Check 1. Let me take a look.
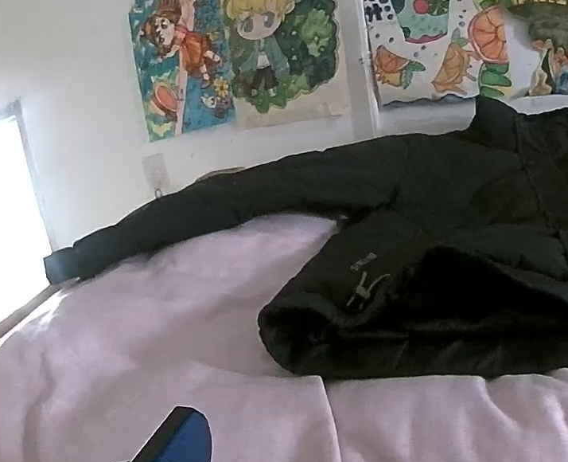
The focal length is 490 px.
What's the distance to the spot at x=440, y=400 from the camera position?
0.221 meters
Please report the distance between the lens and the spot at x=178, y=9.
1.053 meters
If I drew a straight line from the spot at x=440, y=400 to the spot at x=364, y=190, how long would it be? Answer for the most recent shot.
0.433 meters
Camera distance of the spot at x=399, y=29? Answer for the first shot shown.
0.900 meters
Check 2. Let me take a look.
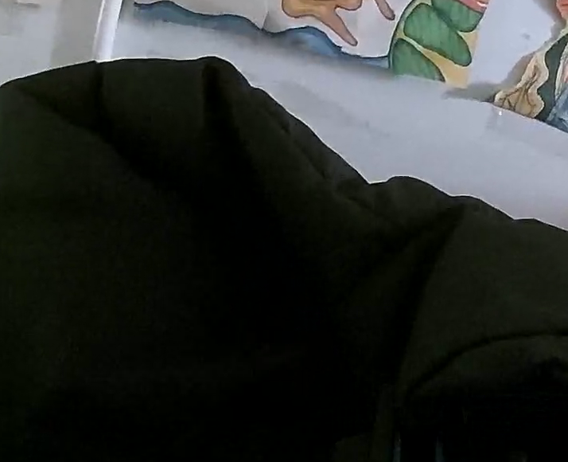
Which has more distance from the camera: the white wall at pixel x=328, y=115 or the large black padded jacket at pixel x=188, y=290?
The white wall
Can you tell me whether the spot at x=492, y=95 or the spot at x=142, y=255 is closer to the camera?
The spot at x=142, y=255
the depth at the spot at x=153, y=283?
0.175 meters
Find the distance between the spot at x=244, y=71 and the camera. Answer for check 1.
1.039 meters
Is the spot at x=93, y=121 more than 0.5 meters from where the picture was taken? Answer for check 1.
Yes
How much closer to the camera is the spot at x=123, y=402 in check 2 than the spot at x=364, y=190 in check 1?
0.479 meters
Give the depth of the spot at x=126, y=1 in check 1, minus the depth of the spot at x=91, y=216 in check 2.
0.939 meters
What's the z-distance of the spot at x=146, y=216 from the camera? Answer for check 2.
0.186 meters
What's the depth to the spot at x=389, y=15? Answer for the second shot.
0.336 meters
